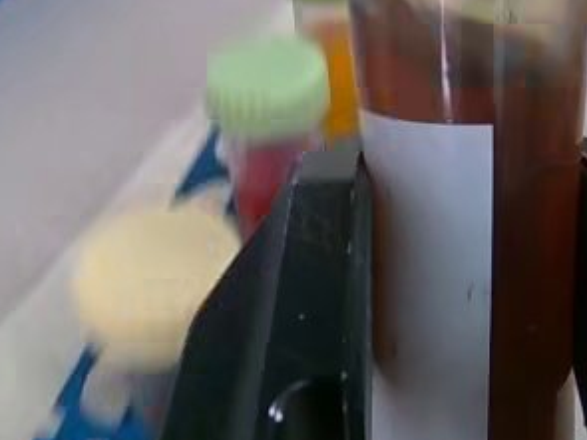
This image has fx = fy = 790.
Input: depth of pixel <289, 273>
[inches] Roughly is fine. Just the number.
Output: 3
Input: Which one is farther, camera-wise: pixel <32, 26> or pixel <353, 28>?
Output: pixel <32, 26>
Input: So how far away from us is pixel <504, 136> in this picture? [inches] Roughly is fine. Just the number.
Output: 3
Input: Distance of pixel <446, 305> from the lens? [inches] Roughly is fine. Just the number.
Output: 3
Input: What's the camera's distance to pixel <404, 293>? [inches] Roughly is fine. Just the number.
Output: 3
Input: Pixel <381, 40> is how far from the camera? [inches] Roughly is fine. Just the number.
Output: 3
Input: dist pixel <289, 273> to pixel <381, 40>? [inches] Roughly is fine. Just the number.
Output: 1
